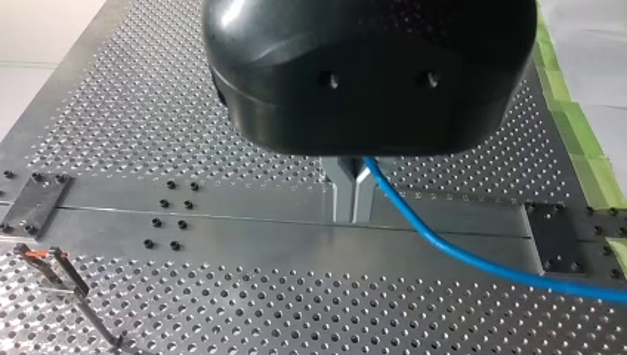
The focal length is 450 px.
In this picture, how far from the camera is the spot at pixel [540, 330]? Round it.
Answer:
Around 0.46 m.
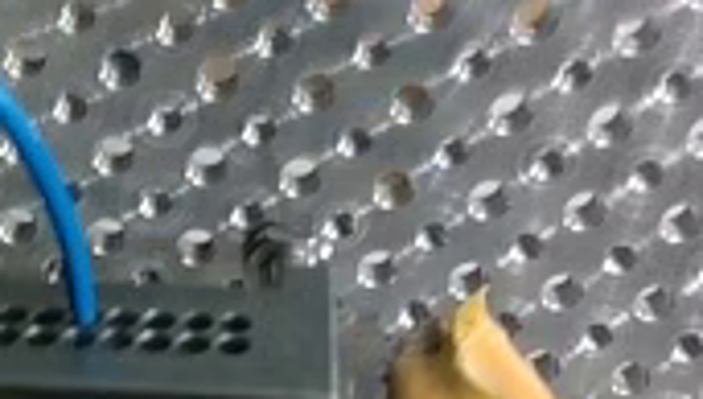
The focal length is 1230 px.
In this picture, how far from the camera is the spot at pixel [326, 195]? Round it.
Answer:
Around 0.27 m.
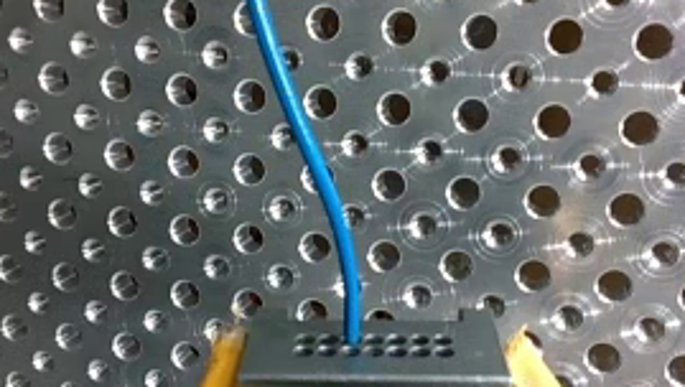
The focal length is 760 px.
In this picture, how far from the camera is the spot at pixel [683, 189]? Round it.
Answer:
Around 0.19 m.
